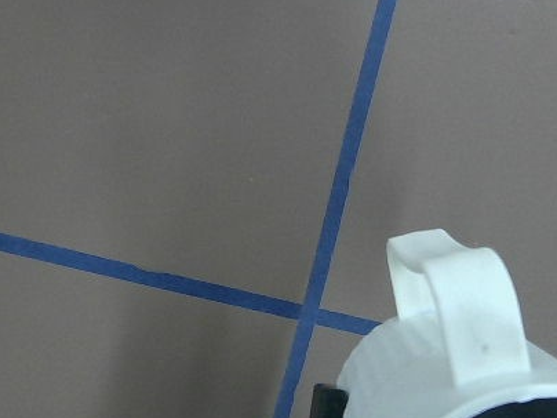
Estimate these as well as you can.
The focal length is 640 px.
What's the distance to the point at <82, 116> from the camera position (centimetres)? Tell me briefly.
Measured from the camera, the point at <82, 116> is 35.4 cm away.
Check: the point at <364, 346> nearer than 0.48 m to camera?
yes
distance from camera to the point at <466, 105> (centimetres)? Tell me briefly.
Relative to the camera, the point at <466, 105> sits at a depth of 35.9 cm.
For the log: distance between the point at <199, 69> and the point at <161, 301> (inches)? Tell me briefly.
Straight-line distance, the point at <199, 69> to the point at <161, 301>: 5.2 in.
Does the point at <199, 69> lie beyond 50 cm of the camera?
no
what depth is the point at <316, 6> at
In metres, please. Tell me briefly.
The z-distance from the camera to the point at <316, 6> is 0.350 m.
